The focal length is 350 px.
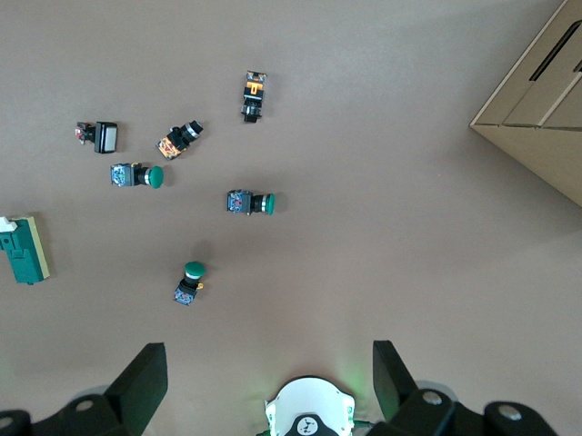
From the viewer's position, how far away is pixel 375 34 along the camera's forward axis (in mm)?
546

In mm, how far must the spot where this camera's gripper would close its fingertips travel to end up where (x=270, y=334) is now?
567

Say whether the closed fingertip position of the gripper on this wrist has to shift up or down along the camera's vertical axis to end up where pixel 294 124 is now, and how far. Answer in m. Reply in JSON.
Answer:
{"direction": "up", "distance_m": 0.217}

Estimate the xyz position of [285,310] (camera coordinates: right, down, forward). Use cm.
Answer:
(-1.4, 17.7, 68.6)

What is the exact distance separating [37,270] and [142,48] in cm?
44.0

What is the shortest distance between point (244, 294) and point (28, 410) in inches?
22.15

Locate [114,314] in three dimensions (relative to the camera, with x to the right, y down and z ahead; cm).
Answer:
(-35.6, 18.9, 69.4)

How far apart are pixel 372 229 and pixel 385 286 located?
11.9cm

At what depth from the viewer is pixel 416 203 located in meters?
0.622

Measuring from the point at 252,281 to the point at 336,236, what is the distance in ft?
0.594

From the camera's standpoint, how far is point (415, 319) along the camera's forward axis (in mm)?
689

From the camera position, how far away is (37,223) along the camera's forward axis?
641 mm

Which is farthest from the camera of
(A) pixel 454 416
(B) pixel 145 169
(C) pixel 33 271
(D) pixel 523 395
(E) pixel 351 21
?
(D) pixel 523 395

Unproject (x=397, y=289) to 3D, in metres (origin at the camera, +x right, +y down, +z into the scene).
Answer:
(0.200, 0.134, 0.671)

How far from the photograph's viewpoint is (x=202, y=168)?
1.997ft

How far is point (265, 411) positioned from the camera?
75.9 centimetres

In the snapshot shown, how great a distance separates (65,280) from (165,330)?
212mm

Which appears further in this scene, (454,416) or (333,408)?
(333,408)

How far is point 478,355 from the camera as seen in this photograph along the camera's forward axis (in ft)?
2.333

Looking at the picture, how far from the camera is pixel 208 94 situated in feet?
1.881

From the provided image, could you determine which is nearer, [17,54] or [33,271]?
[17,54]

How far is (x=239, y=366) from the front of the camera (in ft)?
2.380

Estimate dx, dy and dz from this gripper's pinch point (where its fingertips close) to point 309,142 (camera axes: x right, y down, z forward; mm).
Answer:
(38, -190, 430)

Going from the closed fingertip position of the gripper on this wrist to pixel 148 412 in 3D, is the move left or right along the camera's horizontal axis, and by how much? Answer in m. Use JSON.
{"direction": "left", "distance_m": 0.043}

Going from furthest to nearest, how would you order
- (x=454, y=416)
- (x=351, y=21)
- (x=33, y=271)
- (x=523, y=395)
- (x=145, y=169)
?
1. (x=523, y=395)
2. (x=33, y=271)
3. (x=145, y=169)
4. (x=351, y=21)
5. (x=454, y=416)

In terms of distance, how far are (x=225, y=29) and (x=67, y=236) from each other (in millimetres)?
465

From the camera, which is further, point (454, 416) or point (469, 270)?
point (469, 270)
